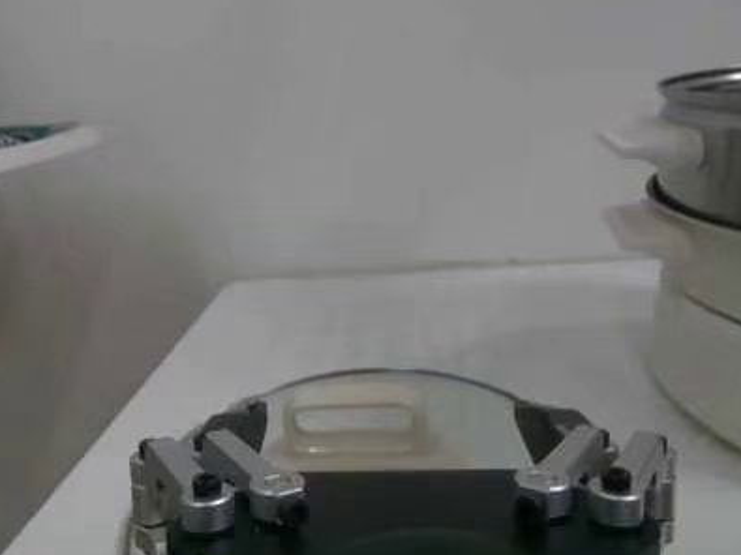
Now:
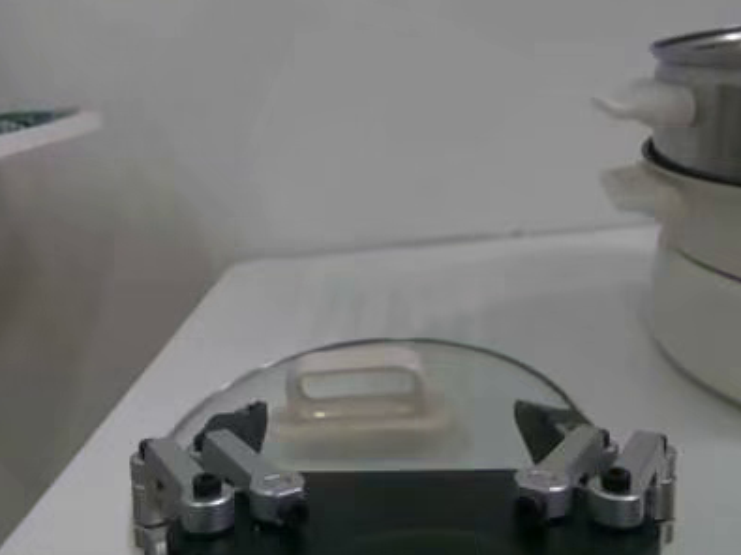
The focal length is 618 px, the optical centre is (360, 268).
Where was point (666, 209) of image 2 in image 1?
[671, 250]
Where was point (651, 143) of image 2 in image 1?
[656, 182]
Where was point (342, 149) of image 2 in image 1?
[342, 171]
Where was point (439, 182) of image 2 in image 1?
[439, 208]
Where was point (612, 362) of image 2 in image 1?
[612, 401]
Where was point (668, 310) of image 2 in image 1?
[670, 350]
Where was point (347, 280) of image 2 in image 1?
[344, 305]
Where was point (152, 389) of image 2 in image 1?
[143, 414]
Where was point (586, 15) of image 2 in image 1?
[590, 47]
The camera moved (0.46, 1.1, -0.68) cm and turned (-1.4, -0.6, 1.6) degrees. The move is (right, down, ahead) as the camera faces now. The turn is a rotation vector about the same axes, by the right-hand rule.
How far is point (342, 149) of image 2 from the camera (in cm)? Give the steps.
Same point in image 1: (342, 171)
Lens distortion: small
With the camera's turn undone = (342, 171) rotated by (1.4, 0.6, -1.6) degrees = (345, 156)
Shift in y = 156 - 149 = 7 px, too small to triangulate
Depth by eye ≈ 73.4 cm
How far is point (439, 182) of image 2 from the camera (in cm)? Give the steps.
Same point in image 1: (439, 208)
Lens distortion: small
With the camera's turn undone = (439, 208) rotated by (1.4, 0.6, -1.6) degrees = (444, 190)
Shift in y = 190 - 182 = 8 px, too small to triangulate
Depth by eye ≈ 73.6 cm
